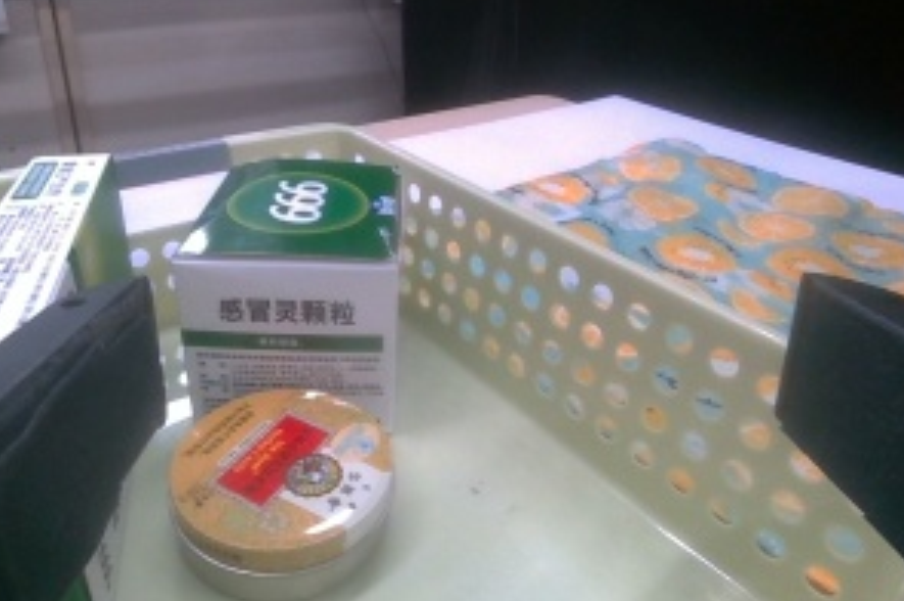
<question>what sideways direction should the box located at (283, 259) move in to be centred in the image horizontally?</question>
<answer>right</answer>
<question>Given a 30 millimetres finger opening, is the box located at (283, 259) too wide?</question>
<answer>Yes</answer>
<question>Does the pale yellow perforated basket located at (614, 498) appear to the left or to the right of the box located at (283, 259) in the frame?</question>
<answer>right</answer>
